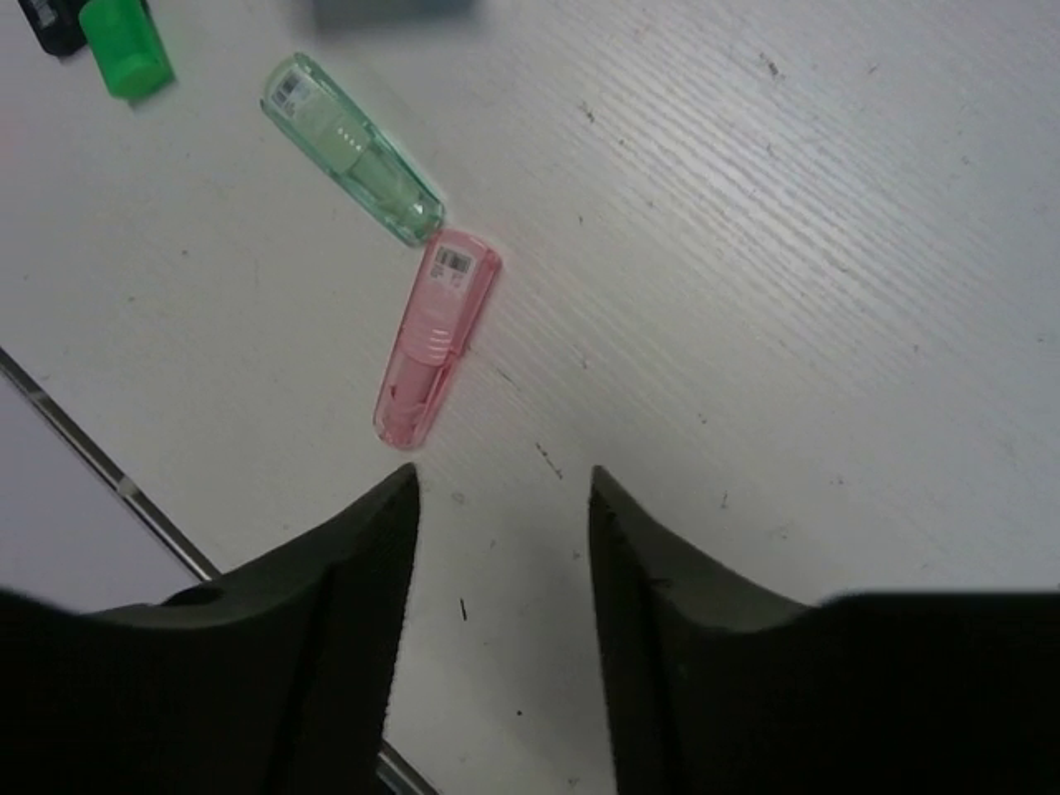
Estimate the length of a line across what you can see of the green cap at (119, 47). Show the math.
Physical size ≈ 2.6 cm
Endpoints: (94, 58), (157, 32)
Apparent size = √((157 - 94)² + (58 - 32)²) = 68 px
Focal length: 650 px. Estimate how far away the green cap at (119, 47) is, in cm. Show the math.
Distance from the camera = focal length · physical size / apparent size = 650 · 2.6 / 68 = 24.9 cm
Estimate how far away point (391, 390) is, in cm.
24.6
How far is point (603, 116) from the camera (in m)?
0.226
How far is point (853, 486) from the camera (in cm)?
22.0
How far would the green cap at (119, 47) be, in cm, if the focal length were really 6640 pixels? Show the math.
Distance from the camera = focal length · physical size / apparent size = 6640 · 2.6 / 68 = 253.9 cm
